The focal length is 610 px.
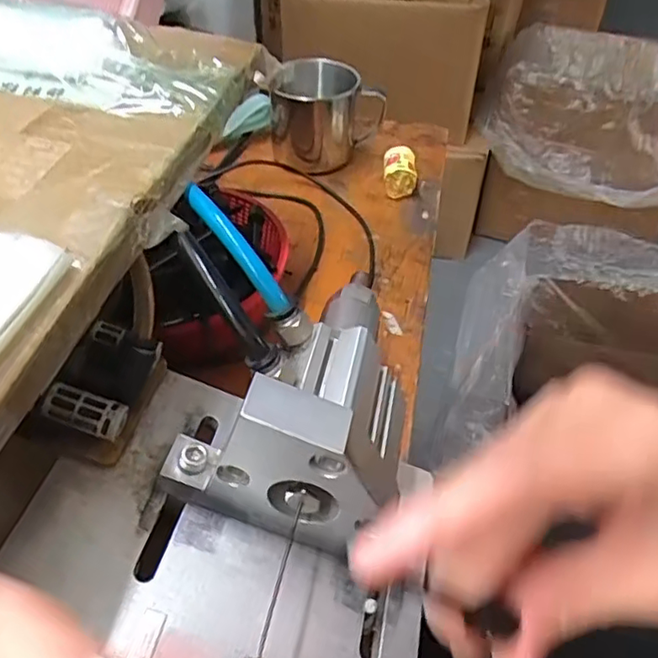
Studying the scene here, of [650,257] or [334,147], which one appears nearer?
[334,147]

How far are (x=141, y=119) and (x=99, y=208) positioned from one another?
6.9 centimetres

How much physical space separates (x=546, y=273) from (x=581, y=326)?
9.5 centimetres

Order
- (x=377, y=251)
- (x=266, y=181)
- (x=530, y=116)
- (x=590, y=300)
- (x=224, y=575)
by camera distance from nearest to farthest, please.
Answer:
(x=224, y=575) < (x=377, y=251) < (x=266, y=181) < (x=590, y=300) < (x=530, y=116)

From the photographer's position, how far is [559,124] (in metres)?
1.382

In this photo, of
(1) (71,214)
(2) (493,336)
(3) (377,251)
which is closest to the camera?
(1) (71,214)

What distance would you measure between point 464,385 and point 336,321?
1.611 feet

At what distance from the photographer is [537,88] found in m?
1.318

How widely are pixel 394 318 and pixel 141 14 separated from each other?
1.032 ft

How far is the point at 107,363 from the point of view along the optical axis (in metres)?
0.251

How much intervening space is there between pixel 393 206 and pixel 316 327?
25.1cm

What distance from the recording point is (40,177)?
0.222 m

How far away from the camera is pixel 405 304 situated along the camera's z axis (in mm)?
398

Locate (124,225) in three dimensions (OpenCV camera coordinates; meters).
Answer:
(-0.070, -0.036, 0.208)

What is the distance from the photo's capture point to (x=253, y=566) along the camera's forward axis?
0.773 ft

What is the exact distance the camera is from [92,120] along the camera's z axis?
25.5 cm

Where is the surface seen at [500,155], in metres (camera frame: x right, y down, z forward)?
(0.398, -0.404, 1.413)

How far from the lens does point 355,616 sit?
9.27 inches

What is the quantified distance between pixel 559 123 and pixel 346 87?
1.063 metres

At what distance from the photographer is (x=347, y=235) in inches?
17.52

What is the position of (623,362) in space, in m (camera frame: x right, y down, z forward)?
(0.470, 0.053, 0.970)

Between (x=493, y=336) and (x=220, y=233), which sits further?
(x=493, y=336)

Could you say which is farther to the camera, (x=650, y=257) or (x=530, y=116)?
(x=530, y=116)
